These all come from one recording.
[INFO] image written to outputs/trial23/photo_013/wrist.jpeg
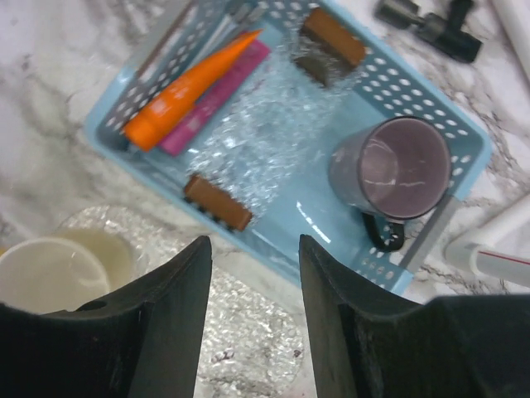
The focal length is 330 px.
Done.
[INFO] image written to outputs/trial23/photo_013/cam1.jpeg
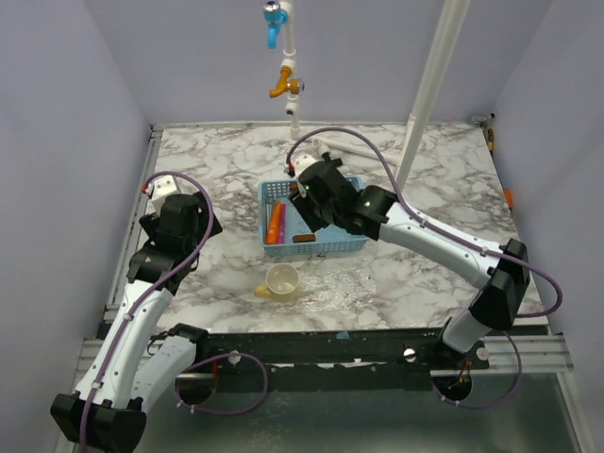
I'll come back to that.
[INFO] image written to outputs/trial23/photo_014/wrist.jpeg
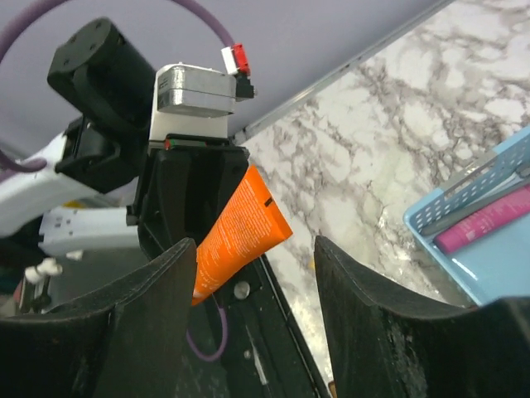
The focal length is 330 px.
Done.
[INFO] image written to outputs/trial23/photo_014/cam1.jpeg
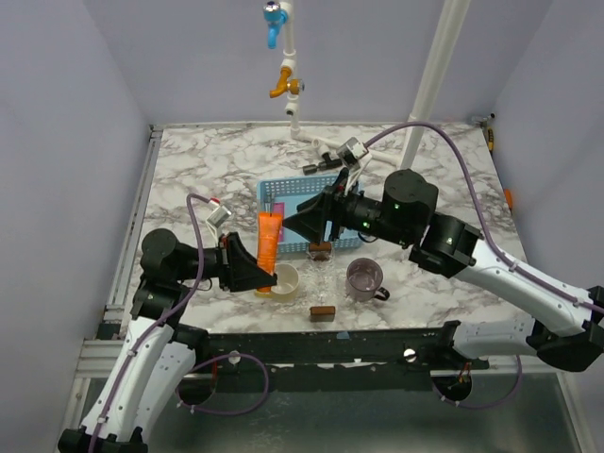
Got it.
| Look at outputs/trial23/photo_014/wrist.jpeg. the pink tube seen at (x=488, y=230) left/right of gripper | right |
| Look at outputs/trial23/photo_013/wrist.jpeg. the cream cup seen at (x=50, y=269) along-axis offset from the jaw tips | 2 inches |
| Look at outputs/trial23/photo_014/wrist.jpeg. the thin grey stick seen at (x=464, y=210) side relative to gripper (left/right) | right |
